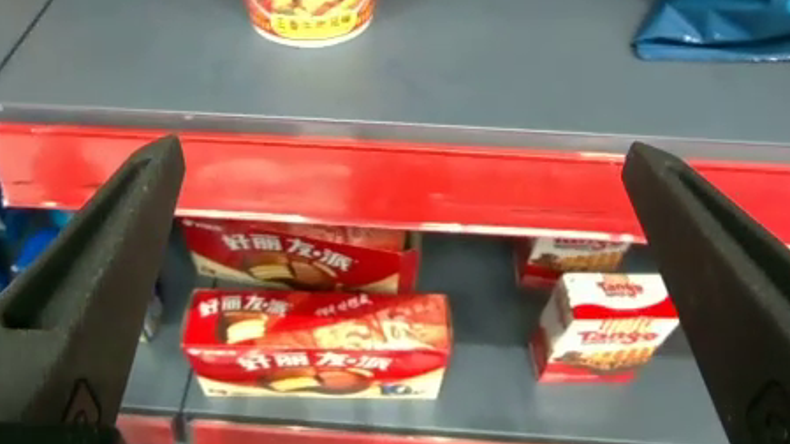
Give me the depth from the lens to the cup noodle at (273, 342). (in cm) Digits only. 52.1
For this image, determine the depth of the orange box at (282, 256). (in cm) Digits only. 61.8
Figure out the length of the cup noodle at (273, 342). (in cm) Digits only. 24.1
